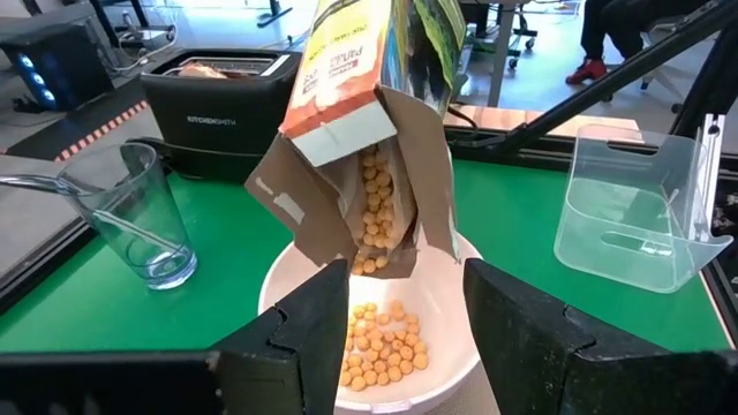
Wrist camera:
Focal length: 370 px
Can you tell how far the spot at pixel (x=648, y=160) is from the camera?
48.9cm.
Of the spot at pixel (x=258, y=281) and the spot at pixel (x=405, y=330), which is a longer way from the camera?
The spot at pixel (x=258, y=281).
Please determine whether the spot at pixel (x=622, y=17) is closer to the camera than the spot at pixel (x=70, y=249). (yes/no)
No.
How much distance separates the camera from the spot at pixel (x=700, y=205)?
43.4cm.
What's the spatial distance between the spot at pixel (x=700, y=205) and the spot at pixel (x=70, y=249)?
77.2cm.
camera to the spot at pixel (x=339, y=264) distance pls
10.2cm.
